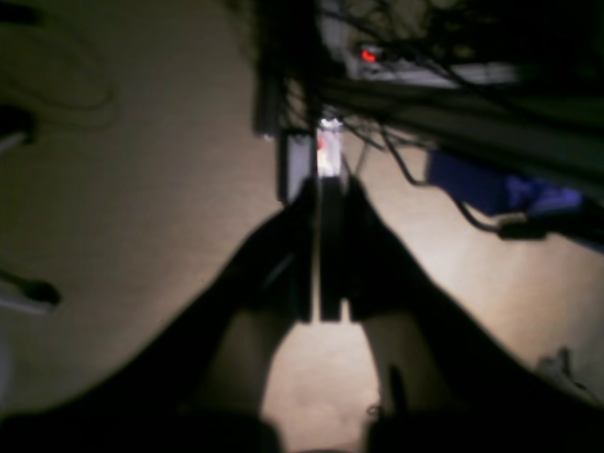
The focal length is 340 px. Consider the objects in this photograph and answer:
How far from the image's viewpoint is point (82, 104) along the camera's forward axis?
0.793 metres

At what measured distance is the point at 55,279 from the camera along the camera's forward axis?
932 millimetres

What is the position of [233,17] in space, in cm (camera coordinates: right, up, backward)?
(-14.7, 45.8, -76.8)

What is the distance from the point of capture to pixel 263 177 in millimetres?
925

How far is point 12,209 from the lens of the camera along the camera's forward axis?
0.849 meters

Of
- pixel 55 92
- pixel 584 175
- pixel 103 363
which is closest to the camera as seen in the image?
pixel 584 175

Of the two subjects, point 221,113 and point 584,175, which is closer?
point 584,175

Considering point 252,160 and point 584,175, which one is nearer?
point 584,175

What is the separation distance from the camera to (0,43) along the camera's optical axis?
0.724 m

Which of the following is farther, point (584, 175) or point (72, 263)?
point (72, 263)

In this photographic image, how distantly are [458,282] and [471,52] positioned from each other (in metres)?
0.821

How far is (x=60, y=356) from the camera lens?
3.373 feet

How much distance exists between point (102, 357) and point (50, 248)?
375 mm

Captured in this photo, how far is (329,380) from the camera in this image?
49.14 inches

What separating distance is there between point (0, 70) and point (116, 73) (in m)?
0.214

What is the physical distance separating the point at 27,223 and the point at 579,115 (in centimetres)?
106.3

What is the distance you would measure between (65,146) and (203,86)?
0.338 m

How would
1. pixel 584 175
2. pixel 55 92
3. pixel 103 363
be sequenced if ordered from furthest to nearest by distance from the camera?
pixel 103 363, pixel 55 92, pixel 584 175

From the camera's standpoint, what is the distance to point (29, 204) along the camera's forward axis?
852 mm

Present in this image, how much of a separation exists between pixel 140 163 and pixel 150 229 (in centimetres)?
17.5

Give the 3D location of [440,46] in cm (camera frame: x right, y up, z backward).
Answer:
(30.9, 39.8, -73.6)

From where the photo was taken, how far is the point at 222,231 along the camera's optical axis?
3.160ft

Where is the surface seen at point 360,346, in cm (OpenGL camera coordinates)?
(21.0, -43.1, -120.3)
